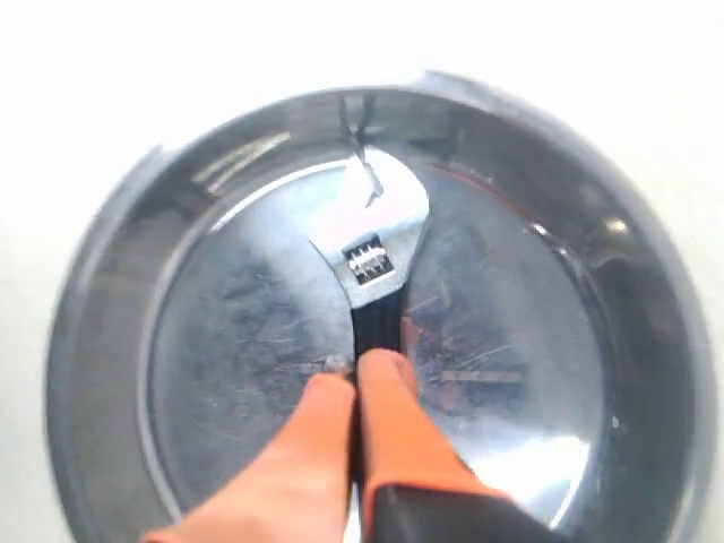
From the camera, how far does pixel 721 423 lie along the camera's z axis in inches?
7.44

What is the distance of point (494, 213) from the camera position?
214 mm

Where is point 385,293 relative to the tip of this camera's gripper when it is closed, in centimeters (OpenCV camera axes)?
(1.0, -1.5, 8.9)

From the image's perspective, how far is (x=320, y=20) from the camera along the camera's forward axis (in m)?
0.224

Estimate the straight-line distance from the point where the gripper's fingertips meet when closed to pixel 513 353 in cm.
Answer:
10.4

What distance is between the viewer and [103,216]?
8.54 inches

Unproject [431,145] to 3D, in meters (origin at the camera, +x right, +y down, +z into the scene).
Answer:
(0.027, -0.040, 0.212)

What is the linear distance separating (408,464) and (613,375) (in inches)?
6.10

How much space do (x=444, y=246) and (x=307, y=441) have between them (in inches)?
5.55

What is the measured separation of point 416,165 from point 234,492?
6.51 inches

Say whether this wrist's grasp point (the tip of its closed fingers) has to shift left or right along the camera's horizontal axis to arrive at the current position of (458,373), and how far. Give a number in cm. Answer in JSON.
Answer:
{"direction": "right", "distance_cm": 3.7}

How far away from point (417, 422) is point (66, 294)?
183 millimetres

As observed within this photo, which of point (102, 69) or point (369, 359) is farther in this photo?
point (102, 69)

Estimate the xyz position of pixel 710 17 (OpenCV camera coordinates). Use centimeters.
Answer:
(12.9, -8.6, 20.7)

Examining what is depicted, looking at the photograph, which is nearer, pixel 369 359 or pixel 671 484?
pixel 369 359

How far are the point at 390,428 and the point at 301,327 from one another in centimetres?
13.3

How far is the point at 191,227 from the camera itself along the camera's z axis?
0.731ft

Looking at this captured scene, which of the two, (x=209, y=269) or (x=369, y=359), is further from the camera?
(x=209, y=269)

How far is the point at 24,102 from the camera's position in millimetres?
236

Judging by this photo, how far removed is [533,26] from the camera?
0.214m

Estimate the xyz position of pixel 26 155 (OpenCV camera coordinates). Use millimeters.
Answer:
(-138, -39, 233)

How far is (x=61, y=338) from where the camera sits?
0.219 metres

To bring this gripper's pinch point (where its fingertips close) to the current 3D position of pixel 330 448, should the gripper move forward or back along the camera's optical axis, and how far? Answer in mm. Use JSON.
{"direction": "back", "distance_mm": 40}

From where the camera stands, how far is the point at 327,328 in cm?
21.4

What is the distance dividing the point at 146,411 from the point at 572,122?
0.198 metres
